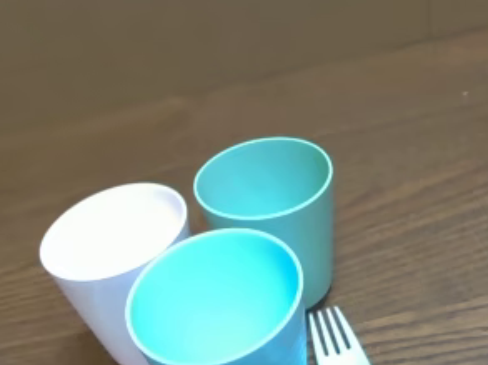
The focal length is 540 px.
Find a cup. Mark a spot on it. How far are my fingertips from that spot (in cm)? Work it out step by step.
Where the fingertips would meet: pixel (256, 333), depth ≈ 9.5 cm
Cup: pixel (110, 234), depth ≈ 30.2 cm
Ahead = object depth - fingertip depth = 30.2 - 9.5 = 20.7 cm
Right of the fingertips ≈ -8.3 cm
Down from the fingertips ≈ 1.8 cm
Straight-line distance = sqrt(ahead^2 + right^2 + down^2) = sqrt(20.7^2 + (-8.3)^2 + 1.8^2) = 22.4 cm
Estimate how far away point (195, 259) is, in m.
0.256
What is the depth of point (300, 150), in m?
0.309
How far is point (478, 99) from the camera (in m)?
0.484
